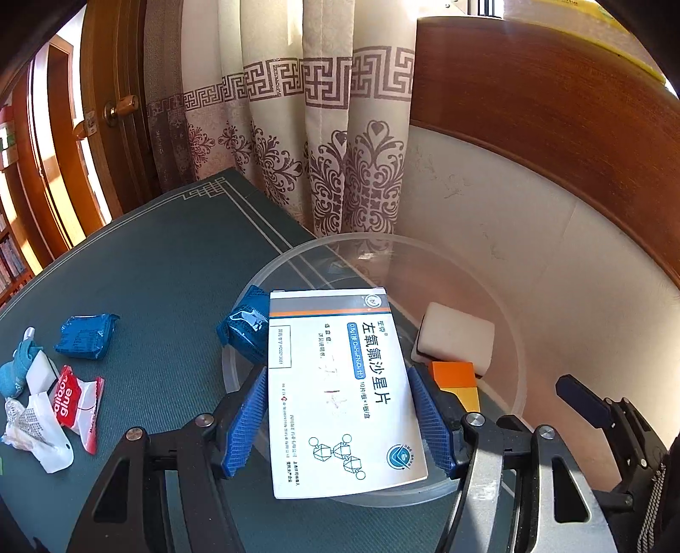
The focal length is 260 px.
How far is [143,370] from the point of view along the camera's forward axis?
0.174m

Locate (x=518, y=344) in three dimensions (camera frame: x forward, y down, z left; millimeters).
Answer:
(172, 35, -140)

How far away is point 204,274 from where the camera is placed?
9.92 inches

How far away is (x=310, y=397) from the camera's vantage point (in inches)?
4.11

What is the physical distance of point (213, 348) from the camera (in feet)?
0.646

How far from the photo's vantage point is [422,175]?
0.739 feet

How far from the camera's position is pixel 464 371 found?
15.8 centimetres

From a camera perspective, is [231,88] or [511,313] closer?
[511,313]

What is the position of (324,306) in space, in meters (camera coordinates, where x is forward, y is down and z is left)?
(0.132, 0.003, 0.009)

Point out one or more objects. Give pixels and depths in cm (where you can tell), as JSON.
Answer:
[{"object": "blue packet", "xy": [245, 330], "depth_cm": 14.5}, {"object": "white medicine box", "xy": [340, 391], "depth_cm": 10.7}, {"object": "green desk", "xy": [170, 272], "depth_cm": 25.2}, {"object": "white sponge", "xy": [461, 336], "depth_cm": 17.7}, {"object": "clear plastic bowl", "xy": [517, 340]}, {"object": "red glue sachet", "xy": [75, 400]}]

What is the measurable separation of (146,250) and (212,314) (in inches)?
6.83

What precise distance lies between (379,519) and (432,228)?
25.5 centimetres

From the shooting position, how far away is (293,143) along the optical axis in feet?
0.861

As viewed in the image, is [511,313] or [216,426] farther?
[511,313]

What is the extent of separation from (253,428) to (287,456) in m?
0.018

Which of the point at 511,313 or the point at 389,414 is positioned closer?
the point at 389,414

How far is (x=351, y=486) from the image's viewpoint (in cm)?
8.4

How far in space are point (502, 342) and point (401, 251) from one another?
12.9 cm
